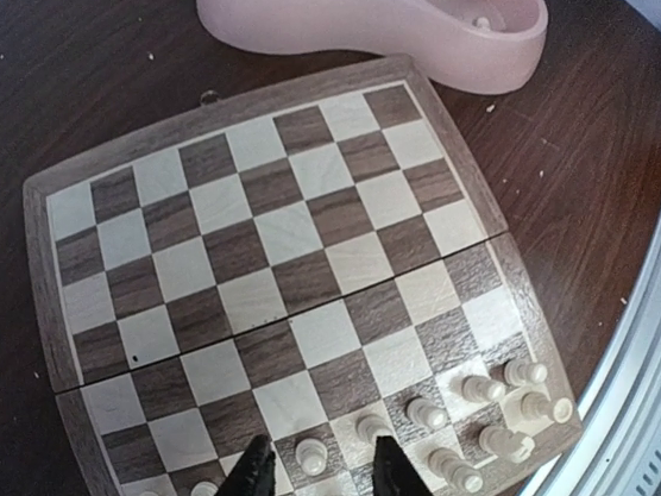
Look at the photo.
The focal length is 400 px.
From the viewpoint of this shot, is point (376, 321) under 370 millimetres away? Yes
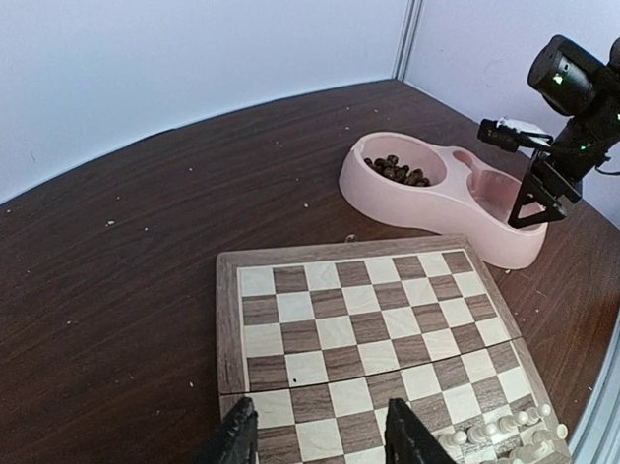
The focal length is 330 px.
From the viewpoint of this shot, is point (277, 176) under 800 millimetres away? Yes
